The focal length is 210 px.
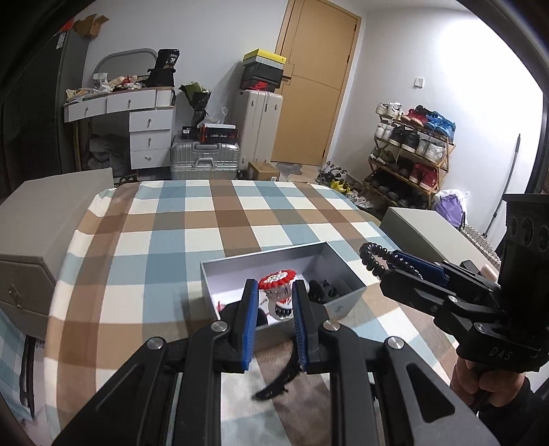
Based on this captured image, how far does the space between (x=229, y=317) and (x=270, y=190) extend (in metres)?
0.504

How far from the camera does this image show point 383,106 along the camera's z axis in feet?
4.338

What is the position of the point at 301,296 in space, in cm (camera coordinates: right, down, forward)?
(1.3, 3.1, 10.1)

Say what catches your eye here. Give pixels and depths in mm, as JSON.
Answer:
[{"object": "open grey box", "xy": [343, 302], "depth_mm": 228}, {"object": "checked tablecloth", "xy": [164, 240], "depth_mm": 326}]

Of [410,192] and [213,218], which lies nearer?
[213,218]

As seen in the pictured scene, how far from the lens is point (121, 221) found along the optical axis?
33.6cm

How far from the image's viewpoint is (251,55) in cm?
123.8

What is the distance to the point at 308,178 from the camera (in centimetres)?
200.5

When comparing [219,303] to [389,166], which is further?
[389,166]

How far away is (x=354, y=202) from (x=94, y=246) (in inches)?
60.81

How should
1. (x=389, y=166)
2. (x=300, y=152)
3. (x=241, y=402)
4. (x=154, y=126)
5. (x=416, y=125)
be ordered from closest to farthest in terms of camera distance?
1. (x=241, y=402)
2. (x=416, y=125)
3. (x=154, y=126)
4. (x=389, y=166)
5. (x=300, y=152)

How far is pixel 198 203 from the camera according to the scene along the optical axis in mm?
443

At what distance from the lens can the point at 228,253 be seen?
33.6 cm

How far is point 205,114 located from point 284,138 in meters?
0.923

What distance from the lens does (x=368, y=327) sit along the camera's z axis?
0.863 feet

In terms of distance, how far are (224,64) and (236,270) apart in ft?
6.597

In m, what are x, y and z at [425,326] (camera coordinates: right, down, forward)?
(0.260, 0.158, 0.271)

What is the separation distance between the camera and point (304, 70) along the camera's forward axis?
1677mm
